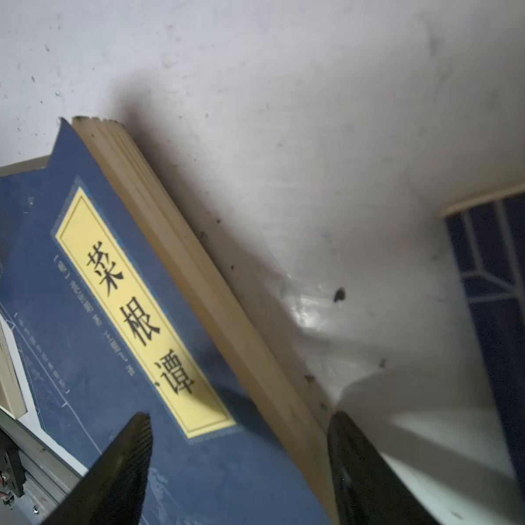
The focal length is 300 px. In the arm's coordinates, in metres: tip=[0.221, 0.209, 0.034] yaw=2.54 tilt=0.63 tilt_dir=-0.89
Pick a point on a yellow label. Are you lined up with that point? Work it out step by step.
Yellow label: pixel (86, 239)
Going straight down, the gripper lands at: (240, 422)
Error right in the image ≈ -0.063 m
Error up in the image ≈ 0.050 m
Image right, in the arm's axes = (cos(yaw), sin(yaw)) = (cos(2.54), sin(2.54)) = (-0.824, 0.566)
Image up, in the arm's axes = (-sin(yaw), cos(yaw)) = (-0.566, -0.824)
Move = error right * image right + error up * image up = -0.063 * (-0.824, 0.566) + 0.050 * (-0.566, -0.824) = (0.024, -0.077) m
New position = tip + move = (0.221, 0.209) + (0.024, -0.077) = (0.245, 0.132) m
Distance to move = sqrt(0.024^2 + (-0.077)^2) = 0.081 m
Lined up (within 0.02 m)? 0.081 >= 0.02, so no
